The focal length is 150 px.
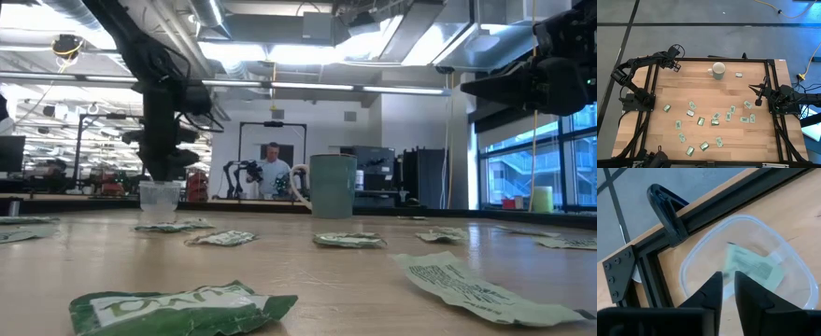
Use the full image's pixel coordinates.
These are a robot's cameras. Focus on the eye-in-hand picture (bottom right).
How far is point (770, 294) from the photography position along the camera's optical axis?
2.75 inches

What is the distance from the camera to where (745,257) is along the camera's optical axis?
0.156 metres

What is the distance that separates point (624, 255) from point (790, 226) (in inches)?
7.71

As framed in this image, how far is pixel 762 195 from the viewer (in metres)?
0.156

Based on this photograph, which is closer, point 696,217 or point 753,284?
point 753,284

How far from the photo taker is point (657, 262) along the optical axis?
196 mm

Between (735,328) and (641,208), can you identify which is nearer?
(735,328)

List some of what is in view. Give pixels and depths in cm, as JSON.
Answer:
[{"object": "black frame rail", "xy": [714, 210], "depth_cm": 15.8}, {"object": "cup", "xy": [700, 252], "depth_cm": 17.9}]

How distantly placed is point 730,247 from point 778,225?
0.172ft

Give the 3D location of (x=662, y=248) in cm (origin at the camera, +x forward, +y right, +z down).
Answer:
(18.8, -5.7, -0.5)

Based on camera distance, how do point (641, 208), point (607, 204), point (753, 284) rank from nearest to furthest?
1. point (753, 284)
2. point (641, 208)
3. point (607, 204)

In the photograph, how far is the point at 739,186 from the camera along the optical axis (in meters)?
0.148

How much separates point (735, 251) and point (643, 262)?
0.378 ft

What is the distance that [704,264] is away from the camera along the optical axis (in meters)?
0.177

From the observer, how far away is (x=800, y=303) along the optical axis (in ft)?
0.453

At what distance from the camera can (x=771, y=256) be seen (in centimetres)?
14.8

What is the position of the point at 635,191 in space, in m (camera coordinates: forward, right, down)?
(1.312, -0.637, -0.520)

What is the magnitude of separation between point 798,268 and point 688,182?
3.714 ft
